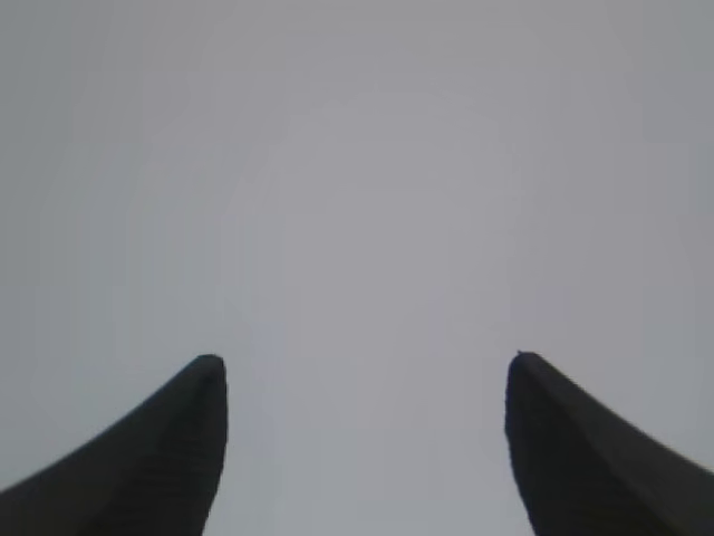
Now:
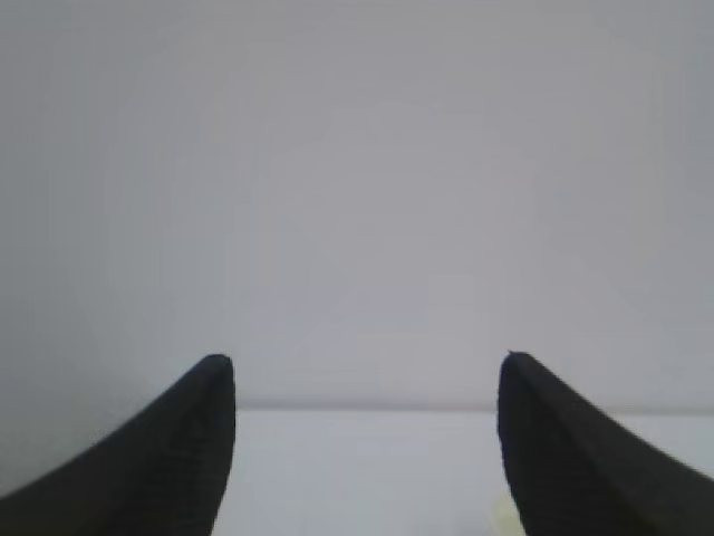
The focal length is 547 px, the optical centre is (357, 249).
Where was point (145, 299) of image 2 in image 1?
out of view
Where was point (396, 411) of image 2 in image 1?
out of view
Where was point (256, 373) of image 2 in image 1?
out of view
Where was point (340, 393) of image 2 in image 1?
out of view
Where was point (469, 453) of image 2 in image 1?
out of view
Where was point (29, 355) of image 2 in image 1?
out of view
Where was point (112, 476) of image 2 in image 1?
on the gripper
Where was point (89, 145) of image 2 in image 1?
out of view
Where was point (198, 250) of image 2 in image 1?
out of view
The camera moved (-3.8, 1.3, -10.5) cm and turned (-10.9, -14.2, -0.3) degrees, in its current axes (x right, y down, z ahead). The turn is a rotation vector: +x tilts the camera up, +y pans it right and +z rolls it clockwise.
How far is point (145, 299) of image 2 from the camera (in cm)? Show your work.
Same point in image 1: out of view, so can't triangulate
Estimated depth ≈ 76.3 cm
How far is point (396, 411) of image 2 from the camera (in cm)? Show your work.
Same point in image 1: out of view, so can't triangulate
Estimated depth ≈ 82.4 cm
